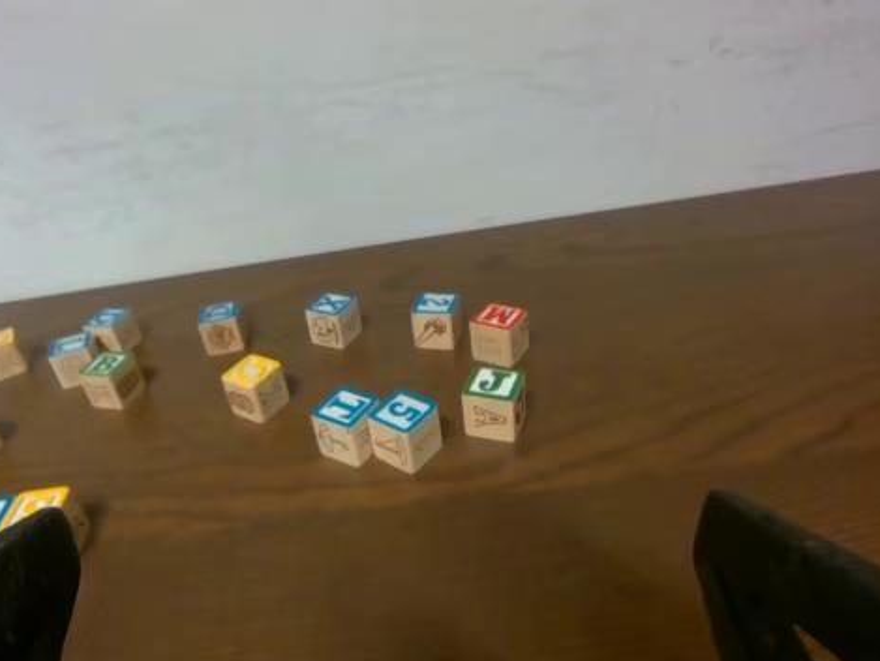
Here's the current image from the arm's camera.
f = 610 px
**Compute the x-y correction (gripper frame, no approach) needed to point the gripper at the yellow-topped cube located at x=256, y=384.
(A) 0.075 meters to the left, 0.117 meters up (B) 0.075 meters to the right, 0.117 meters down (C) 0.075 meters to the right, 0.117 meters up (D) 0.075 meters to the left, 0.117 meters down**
(D) 0.075 meters to the left, 0.117 meters down

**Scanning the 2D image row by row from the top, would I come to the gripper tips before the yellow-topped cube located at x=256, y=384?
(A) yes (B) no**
(B) no

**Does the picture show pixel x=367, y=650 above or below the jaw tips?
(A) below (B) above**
(A) below

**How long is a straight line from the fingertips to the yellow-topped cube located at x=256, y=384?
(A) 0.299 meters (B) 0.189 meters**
(A) 0.299 meters

